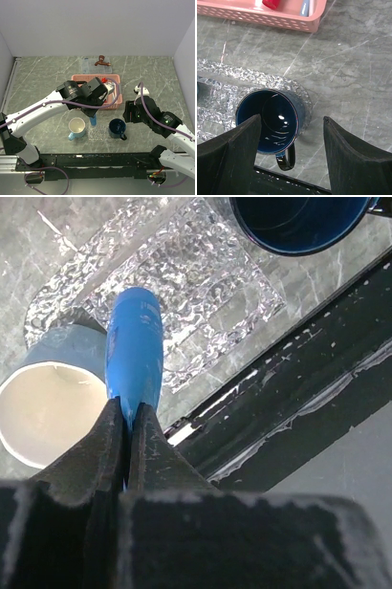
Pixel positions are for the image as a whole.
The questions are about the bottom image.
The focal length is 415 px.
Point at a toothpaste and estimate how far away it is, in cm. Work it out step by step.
Pixel: (134, 340)
Edges: (106, 358), (162, 358)
Size in pixels = 162 - 106 = 56 px
Real size: about 2.5 cm
Depth = focal length * real size / size in pixels = 415 * 2.5 / 56 = 18.5 cm
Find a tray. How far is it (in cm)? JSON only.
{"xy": [207, 273], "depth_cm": 34.5}
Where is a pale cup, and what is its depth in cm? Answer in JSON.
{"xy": [50, 412], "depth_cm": 31.6}
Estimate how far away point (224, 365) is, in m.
0.38
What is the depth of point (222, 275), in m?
0.35
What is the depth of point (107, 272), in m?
0.34
